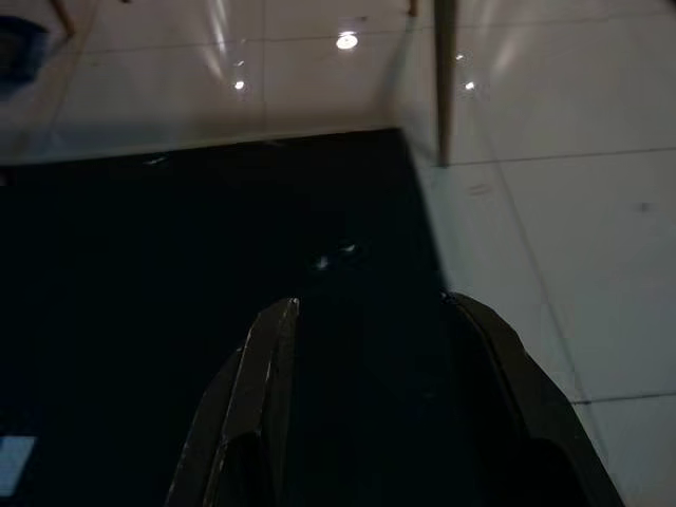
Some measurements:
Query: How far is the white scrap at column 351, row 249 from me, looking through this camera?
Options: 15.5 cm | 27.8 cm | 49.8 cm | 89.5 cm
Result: 89.5 cm
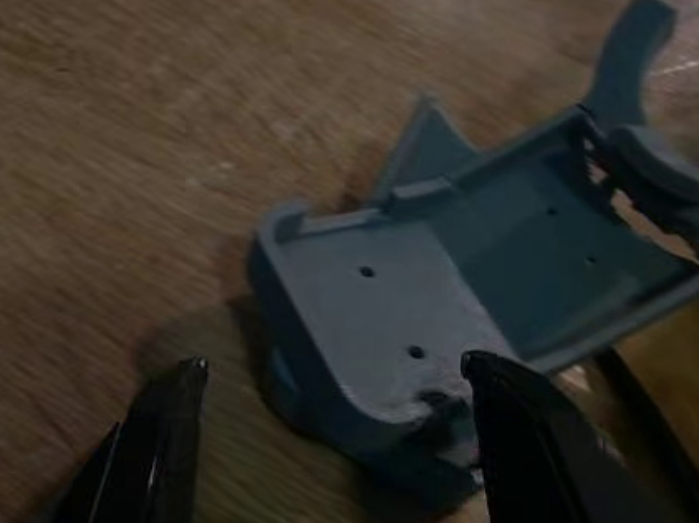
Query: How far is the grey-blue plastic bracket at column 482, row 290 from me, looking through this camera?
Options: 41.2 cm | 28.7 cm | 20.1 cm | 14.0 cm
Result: 14.0 cm
